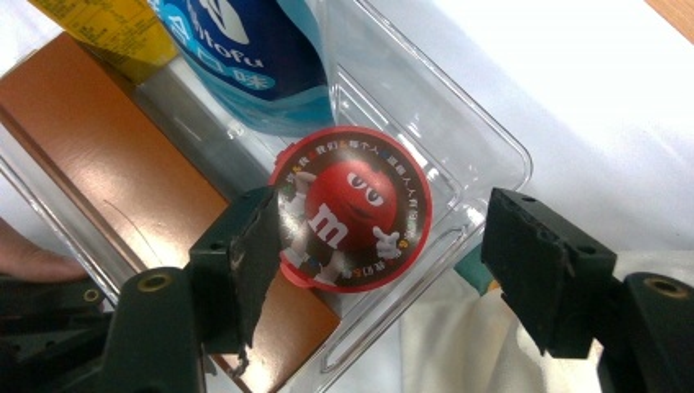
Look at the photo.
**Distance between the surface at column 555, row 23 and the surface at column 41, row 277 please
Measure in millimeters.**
319

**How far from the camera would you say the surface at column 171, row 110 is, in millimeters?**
221

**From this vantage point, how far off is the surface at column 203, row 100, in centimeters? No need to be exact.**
22

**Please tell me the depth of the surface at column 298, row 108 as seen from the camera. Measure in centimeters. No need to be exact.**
15

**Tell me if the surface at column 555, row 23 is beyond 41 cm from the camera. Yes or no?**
No

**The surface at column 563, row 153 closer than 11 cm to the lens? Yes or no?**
No

